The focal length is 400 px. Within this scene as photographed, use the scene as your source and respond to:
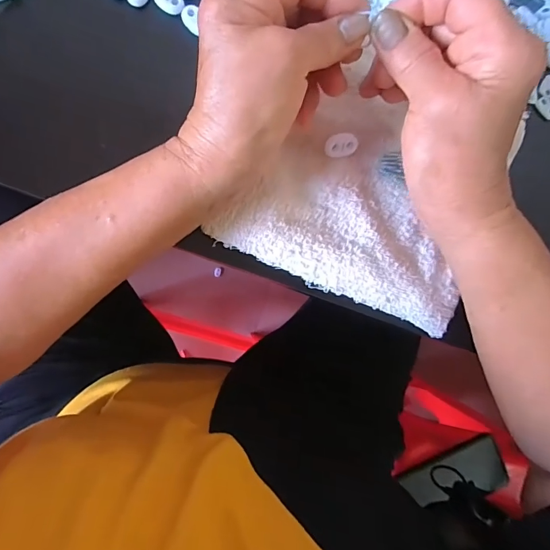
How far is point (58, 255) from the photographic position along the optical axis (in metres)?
0.207

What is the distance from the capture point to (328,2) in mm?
211

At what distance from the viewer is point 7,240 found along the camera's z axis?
0.203 meters

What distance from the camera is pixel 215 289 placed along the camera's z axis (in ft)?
3.207

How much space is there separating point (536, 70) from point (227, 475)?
0.262 metres

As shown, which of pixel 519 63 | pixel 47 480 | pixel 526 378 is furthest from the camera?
pixel 526 378

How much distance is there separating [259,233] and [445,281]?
133mm

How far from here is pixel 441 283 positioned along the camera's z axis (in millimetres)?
291

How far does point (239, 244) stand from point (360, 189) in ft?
0.309

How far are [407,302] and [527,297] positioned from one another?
0.066 meters

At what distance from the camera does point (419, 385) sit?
1.142 metres

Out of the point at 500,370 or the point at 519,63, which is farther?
the point at 500,370

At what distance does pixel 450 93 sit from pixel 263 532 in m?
0.241

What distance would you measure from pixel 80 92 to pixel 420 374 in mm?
1077

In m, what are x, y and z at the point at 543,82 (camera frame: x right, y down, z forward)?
(0.218, -0.160, 0.347)

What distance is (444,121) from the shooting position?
0.202m

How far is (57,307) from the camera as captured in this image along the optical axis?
217mm

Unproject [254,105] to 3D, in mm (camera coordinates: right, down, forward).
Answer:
(-11, -83, 188)

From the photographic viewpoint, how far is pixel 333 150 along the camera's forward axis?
27.4cm

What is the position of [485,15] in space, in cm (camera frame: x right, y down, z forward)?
(9.7, -12.3, 19.2)

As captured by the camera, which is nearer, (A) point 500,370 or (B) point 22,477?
(B) point 22,477

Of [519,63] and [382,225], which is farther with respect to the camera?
[382,225]

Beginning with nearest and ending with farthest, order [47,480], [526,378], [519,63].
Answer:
1. [519,63]
2. [47,480]
3. [526,378]
